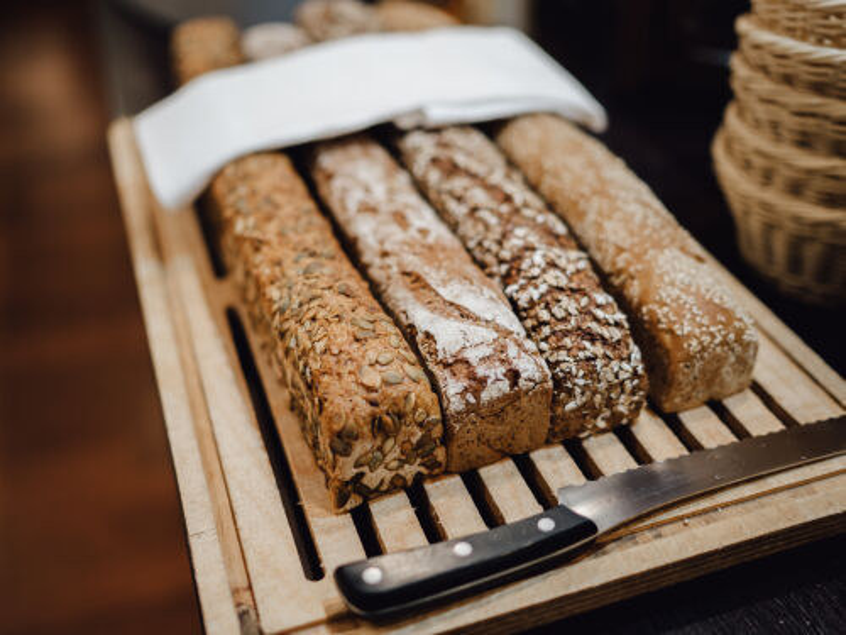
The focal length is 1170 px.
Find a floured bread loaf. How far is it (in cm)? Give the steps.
Location: (440, 305)
Edge pixels: (339, 143), (525, 451)
Span in the image = sqrt((525 - 339)**2 + (451 - 143)**2) = 360 px
True span ~ 21.2 cm
Distance from the camera = focal length * true span / span in the image = 1170 * 21.2 / 360 = 68.9 cm
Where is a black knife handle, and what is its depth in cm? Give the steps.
Location: (457, 564)
Edge pixels: (346, 598), (593, 524)
Span in the image = sqrt((593 - 346)**2 + (598 - 524)**2) = 258 px
True span ~ 13.3 cm
Distance from the camera = focal length * true span / span in the image = 1170 * 13.3 / 258 = 60.3 cm
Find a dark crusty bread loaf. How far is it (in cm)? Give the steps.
Location: (322, 325)
Edge pixels: (180, 31), (400, 485)
Span in the image = sqrt((400 - 180)**2 + (485 - 31)**2) = 504 px
True span ~ 29.2 cm
Distance from the camera = focal length * true span / span in the image = 1170 * 29.2 / 504 = 67.8 cm
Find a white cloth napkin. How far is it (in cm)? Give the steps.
Location: (349, 99)
Edge pixels: (136, 132), (562, 68)
Span in the image = sqrt((562 - 136)**2 + (132 - 68)**2) = 431 px
True span ~ 32.1 cm
Distance from the camera = focal length * true span / span in the image = 1170 * 32.1 / 431 = 87.1 cm
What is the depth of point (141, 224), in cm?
88.6
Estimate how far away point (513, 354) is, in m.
0.664
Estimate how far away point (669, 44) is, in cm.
104.7
